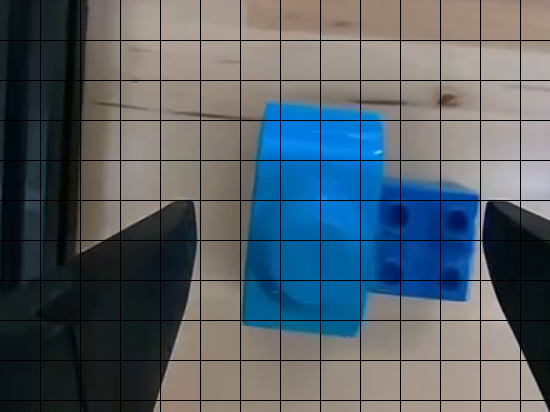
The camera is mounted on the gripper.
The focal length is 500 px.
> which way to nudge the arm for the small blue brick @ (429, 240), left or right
Right!
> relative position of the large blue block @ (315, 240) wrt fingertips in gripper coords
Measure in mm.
6 mm left, 6 mm down and 5 mm forward to reach the large blue block @ (315, 240).
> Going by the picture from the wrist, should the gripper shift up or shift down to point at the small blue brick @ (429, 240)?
Move down in the image.
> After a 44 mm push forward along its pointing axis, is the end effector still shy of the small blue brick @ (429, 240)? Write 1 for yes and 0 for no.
0
